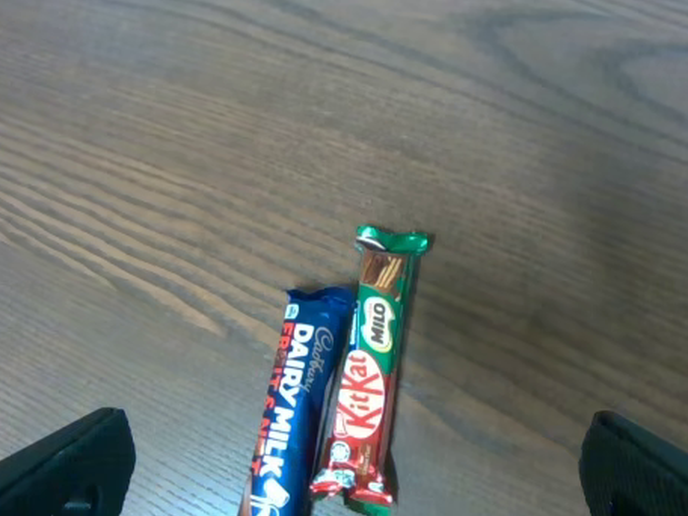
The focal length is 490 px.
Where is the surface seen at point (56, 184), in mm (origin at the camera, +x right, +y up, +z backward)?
(-188, 48, -323)

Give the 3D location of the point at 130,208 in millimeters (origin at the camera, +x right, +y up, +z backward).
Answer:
(-134, 31, -310)

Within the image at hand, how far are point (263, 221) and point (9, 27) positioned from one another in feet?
0.897

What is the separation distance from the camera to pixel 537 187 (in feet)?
0.933

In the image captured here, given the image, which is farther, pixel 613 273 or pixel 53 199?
pixel 53 199

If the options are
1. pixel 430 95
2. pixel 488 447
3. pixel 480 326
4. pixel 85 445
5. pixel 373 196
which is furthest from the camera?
pixel 430 95

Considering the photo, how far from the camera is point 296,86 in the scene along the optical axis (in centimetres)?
32.9

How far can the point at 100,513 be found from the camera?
8.6 cm

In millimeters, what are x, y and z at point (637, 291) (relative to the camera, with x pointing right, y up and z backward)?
(157, -18, -257)

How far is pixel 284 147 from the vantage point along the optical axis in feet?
1.028

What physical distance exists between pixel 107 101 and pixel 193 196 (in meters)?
0.106

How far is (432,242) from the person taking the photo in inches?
11.02

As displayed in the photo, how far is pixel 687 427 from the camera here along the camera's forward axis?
0.232 metres

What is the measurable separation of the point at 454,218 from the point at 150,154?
0.200 m

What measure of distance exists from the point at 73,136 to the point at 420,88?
0.775ft

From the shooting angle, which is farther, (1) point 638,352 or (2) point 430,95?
(2) point 430,95

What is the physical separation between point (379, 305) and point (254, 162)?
129mm

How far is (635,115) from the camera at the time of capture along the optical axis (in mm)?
294

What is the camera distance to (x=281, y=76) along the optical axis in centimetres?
33.4

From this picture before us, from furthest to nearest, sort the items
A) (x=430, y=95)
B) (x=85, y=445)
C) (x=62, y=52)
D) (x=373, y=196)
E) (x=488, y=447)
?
(x=62, y=52), (x=430, y=95), (x=373, y=196), (x=488, y=447), (x=85, y=445)

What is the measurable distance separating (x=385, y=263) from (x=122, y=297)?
15.7 cm

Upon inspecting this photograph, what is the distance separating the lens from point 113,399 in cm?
26.8

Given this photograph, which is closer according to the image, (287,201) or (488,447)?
(488,447)
